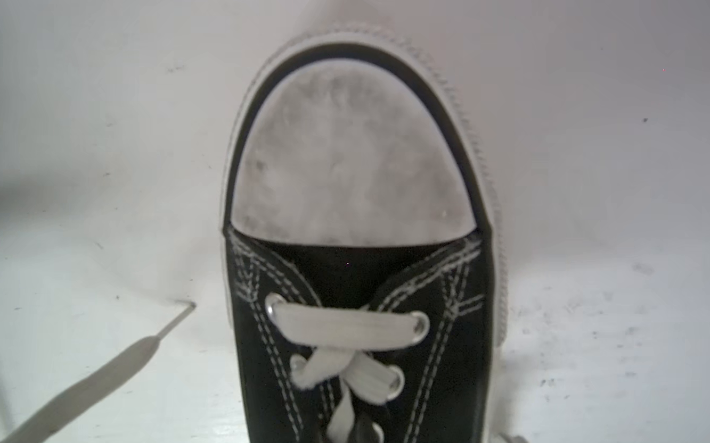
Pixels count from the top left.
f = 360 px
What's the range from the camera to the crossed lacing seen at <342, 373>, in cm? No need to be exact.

9 cm

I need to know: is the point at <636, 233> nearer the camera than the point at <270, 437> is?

Nope

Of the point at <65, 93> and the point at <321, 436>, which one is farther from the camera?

The point at <65, 93>

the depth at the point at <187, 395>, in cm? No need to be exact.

16 cm

